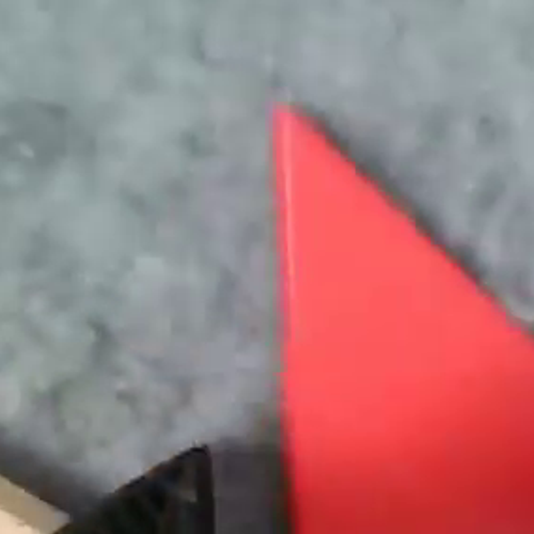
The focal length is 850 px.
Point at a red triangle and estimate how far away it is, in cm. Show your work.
Pixel: (450, 455)
Edge pixels: (290, 496), (484, 294)
Apparent size = √((484 − 290)² + (496 − 294)²) = 280 px
Real size ≈ 4.0 cm
Depth = focal length × real size / apparent size = 850 × 4.0 / 280 = 12.1 cm
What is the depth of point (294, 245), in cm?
11.5
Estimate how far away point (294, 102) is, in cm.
11.5
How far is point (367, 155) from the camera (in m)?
0.118
